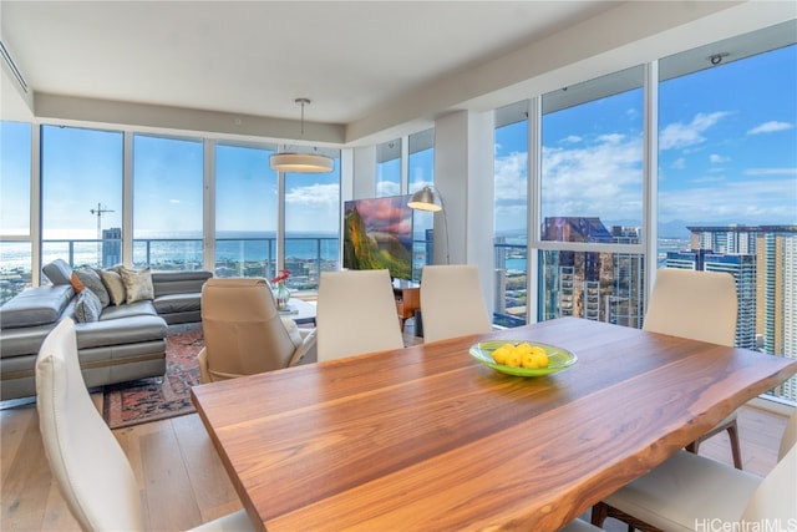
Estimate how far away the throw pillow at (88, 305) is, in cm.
349.2
